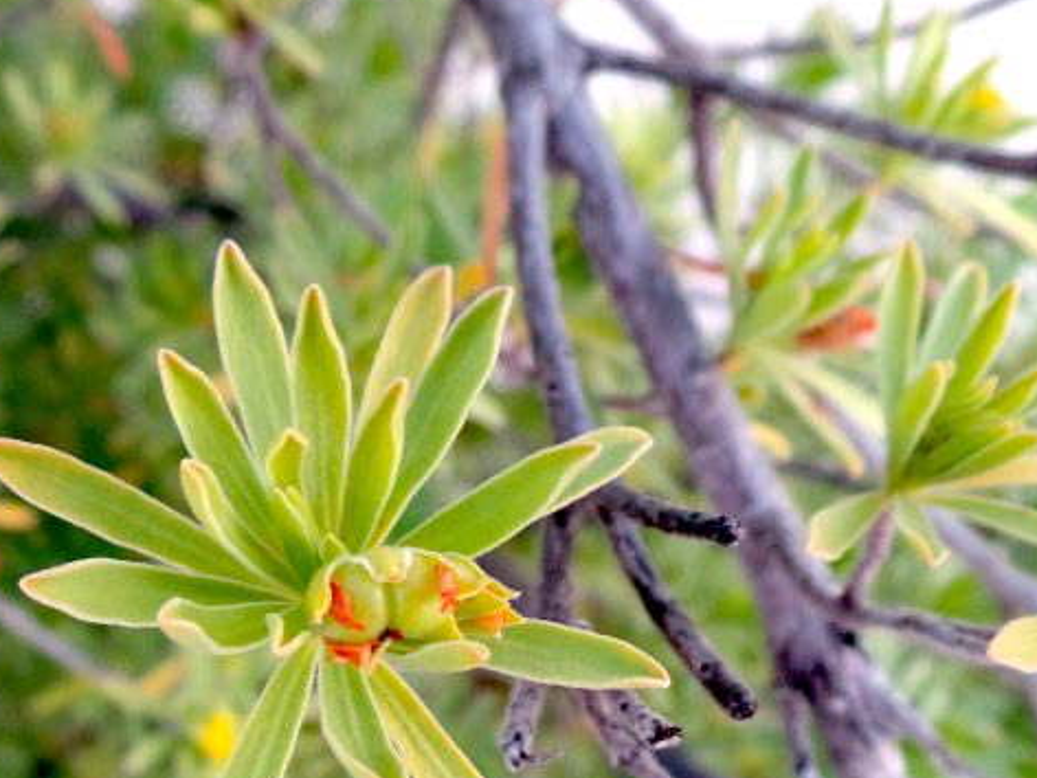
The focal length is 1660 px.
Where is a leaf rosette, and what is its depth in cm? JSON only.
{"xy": [335, 568], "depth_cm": 15.5}
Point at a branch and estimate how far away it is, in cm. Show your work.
Pixel: (671, 517)
Endpoints: (600, 493), (739, 537)
Size in the image = sqrt((739 - 600)^2 + (537 - 493)^2) = 146 px
Actual size ≈ 1.4 cm
Distance from the camera = focal length * actual size / size in the image = 1660 * 1.4 / 146 = 15.9 cm
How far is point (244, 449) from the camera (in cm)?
16.1
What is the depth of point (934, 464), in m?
0.19
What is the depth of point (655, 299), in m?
0.22
